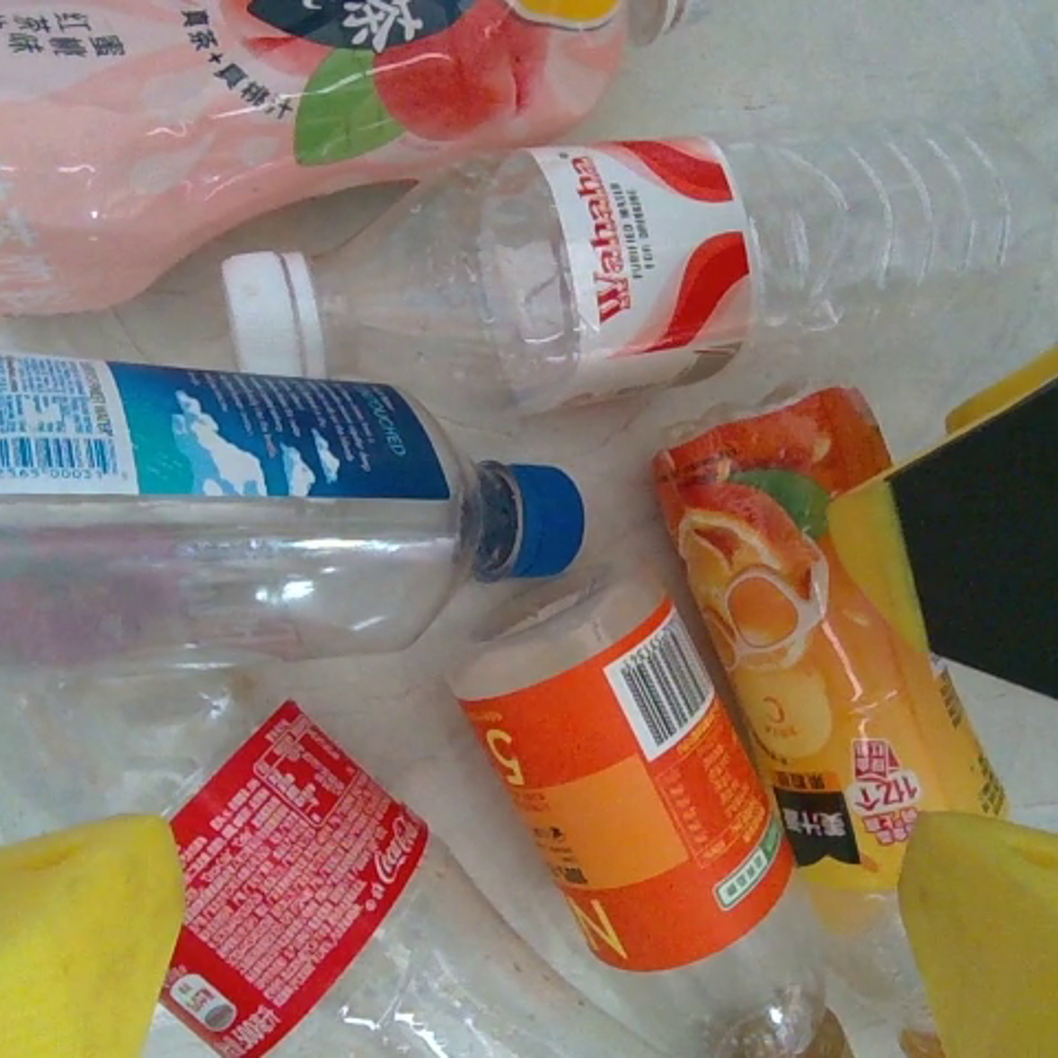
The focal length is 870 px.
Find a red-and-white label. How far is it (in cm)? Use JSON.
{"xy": [298, 854], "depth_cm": 17.2}
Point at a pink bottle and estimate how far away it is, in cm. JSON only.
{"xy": [54, 148], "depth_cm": 16.7}
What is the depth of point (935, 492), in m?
0.153
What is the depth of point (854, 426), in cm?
21.0
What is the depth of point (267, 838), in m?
0.171
